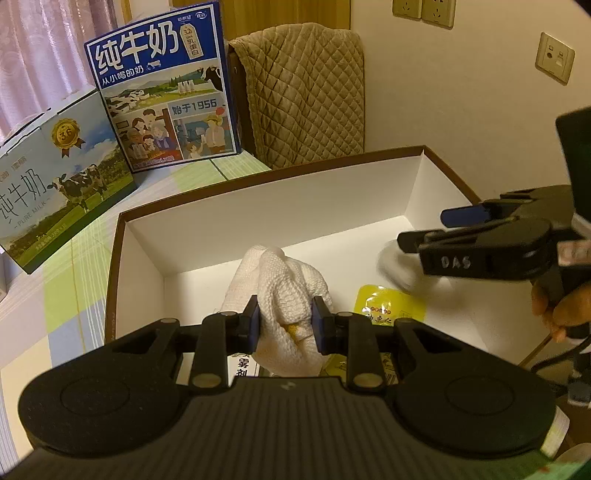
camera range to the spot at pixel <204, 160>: 477 millimetres
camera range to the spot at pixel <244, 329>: 104 millimetres
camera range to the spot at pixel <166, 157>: 458 millimetres
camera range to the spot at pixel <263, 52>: 479 millimetres
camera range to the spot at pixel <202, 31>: 303 millimetres
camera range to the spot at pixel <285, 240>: 333 millimetres
